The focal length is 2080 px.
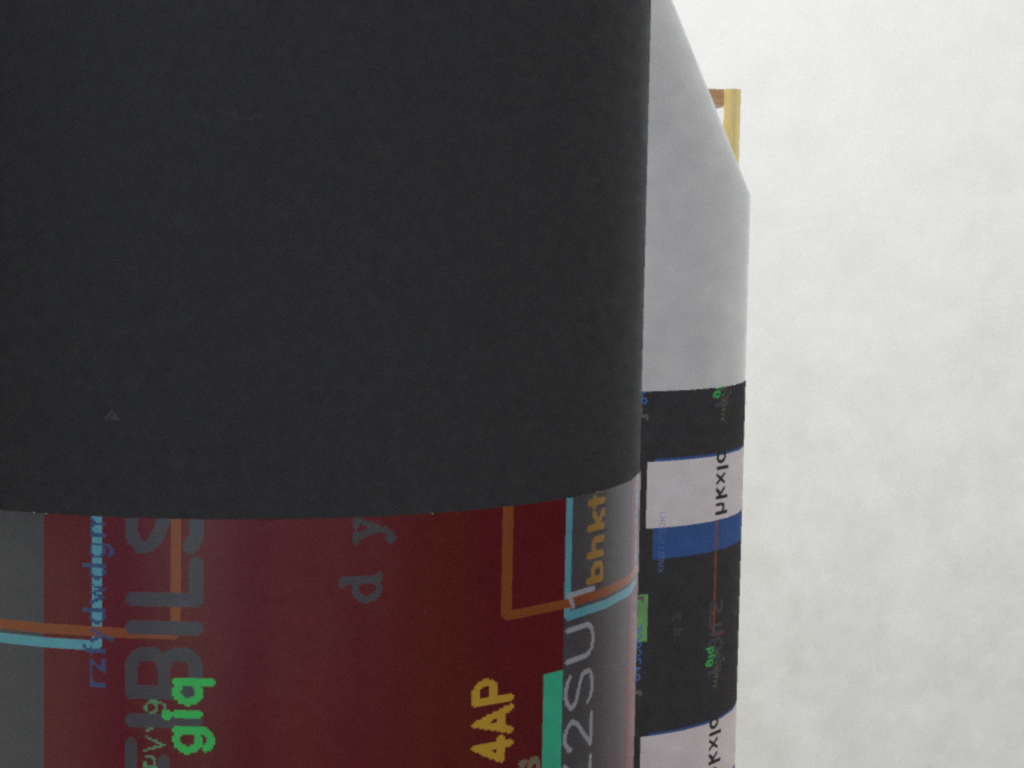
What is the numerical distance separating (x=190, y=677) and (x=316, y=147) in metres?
0.05

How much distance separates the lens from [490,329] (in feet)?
0.64

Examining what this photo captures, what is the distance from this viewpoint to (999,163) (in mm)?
2429

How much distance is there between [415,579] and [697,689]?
0.21 meters

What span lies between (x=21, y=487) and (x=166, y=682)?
2.2 centimetres

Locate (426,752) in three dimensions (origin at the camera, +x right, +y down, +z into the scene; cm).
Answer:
(-0.8, 3.4, 19.4)

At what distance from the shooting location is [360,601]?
7.49 inches

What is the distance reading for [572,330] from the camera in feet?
0.67

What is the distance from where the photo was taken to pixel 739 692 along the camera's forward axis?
8.076 ft

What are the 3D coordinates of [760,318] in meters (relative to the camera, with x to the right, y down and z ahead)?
(0.289, -0.076, 2.424)

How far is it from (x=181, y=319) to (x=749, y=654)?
2317mm

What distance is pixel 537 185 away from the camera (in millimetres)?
197

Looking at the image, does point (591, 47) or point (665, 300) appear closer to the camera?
point (591, 47)

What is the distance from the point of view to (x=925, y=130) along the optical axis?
2.42m

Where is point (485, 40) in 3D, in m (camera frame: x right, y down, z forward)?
(-0.002, -0.032, 0.192)

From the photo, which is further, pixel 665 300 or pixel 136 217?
pixel 665 300

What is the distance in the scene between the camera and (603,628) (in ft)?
0.70

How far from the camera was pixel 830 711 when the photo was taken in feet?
8.11

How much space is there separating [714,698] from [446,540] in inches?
8.42

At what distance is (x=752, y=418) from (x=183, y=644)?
2268mm

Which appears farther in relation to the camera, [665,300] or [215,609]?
[665,300]
